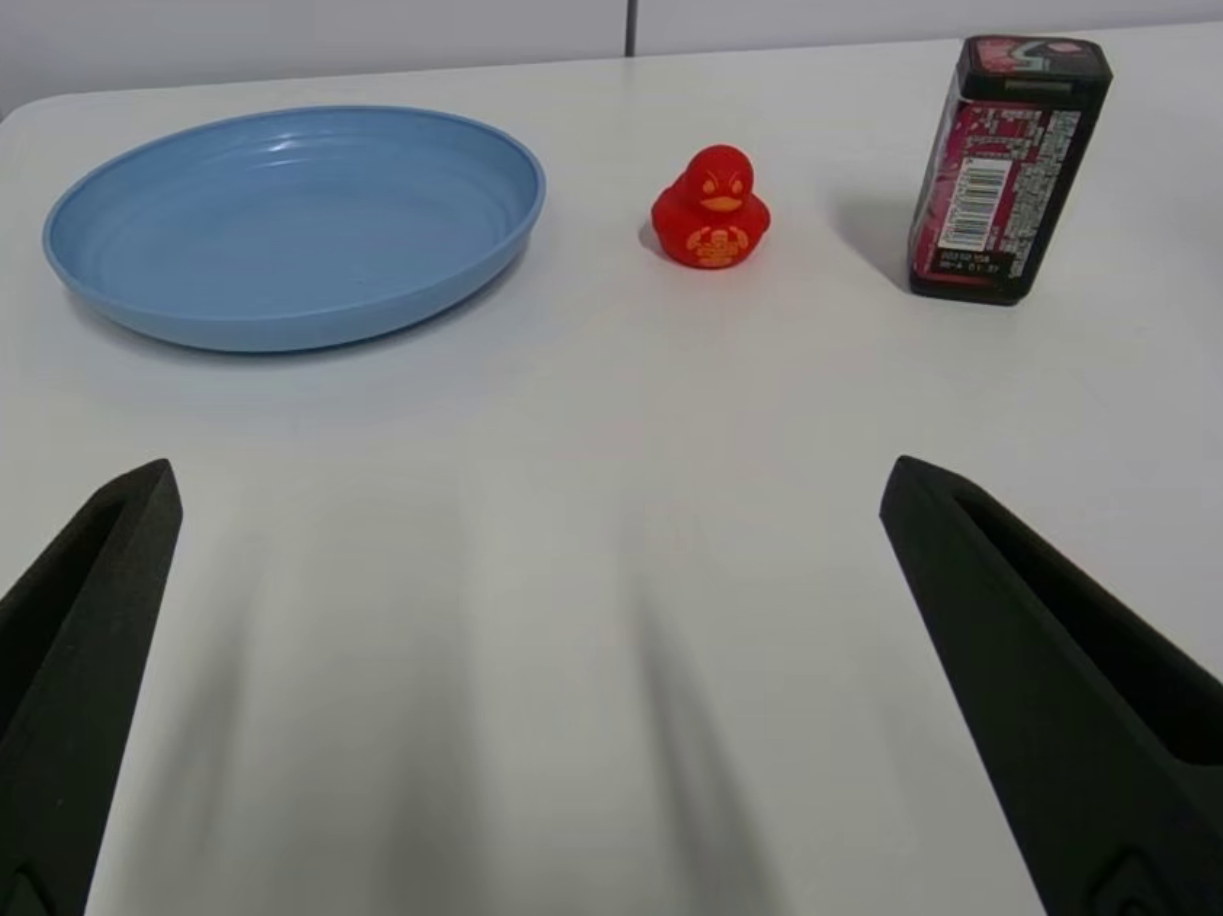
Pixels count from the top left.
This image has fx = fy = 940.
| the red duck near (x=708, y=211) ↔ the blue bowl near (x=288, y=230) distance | 179 millimetres |
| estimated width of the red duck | 39 millimetres |
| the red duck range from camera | 358 millimetres |
